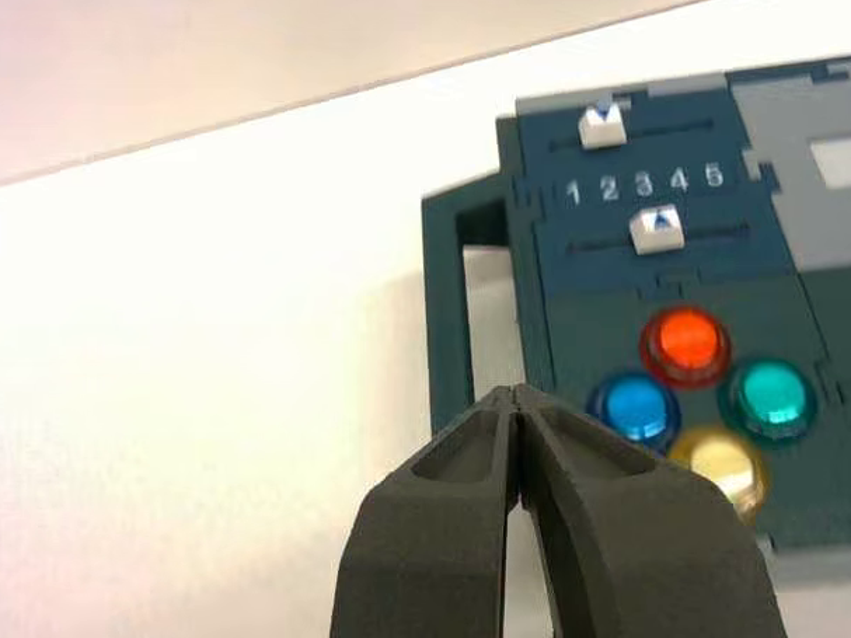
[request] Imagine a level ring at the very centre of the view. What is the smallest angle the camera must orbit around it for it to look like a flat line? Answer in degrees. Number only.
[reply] 63
